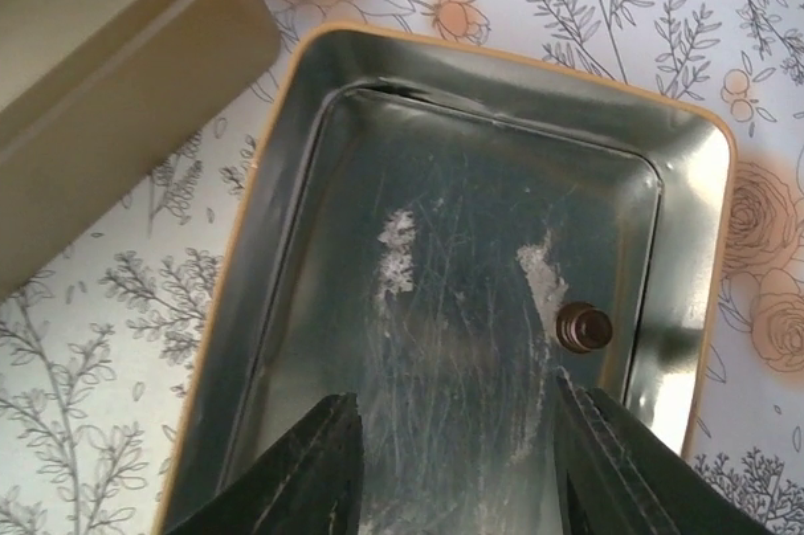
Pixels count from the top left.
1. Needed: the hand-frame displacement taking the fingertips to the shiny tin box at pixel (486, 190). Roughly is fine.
right: 0cm, up: 0cm, forward: 10cm
